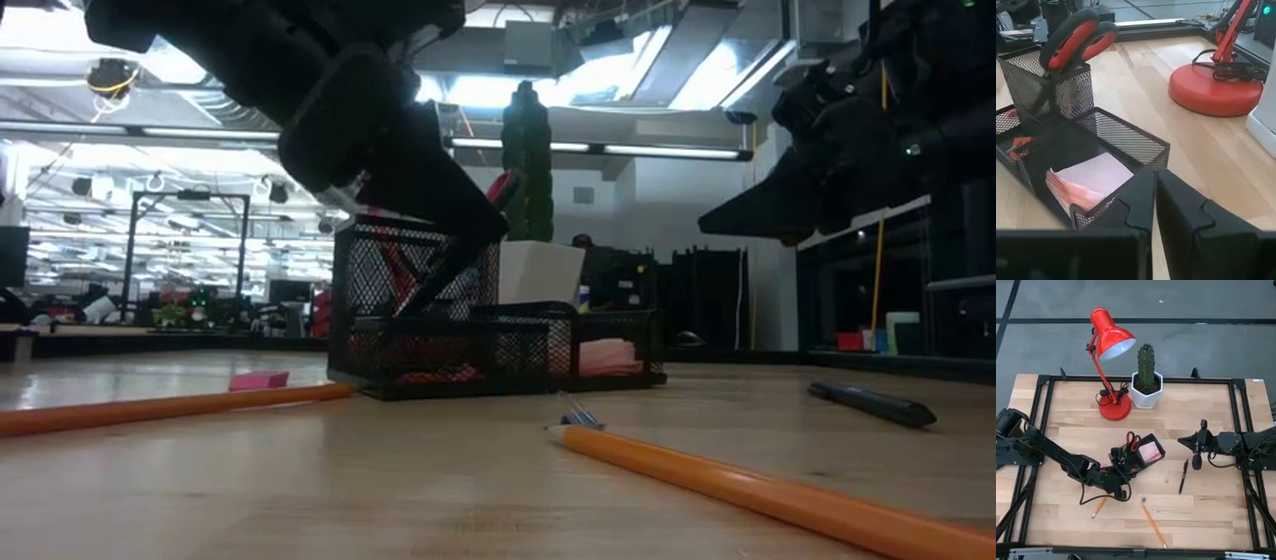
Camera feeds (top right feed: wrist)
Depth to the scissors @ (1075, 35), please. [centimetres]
I'd estimate 20.4 centimetres.
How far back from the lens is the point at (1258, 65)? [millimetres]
Roughly 482 millimetres.
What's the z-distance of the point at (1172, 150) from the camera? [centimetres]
Somewhere near 30.8 centimetres.
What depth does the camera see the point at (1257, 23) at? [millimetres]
The point at (1257, 23) sits about 3300 millimetres away.
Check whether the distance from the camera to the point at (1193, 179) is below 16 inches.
Yes
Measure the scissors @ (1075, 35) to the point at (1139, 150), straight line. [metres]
They're about 0.124 metres apart.
